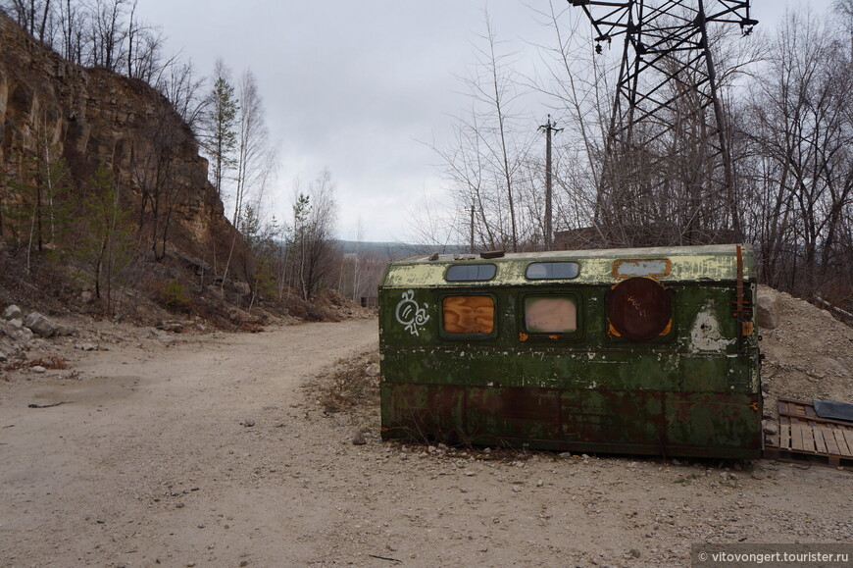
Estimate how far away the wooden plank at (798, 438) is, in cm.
562.9
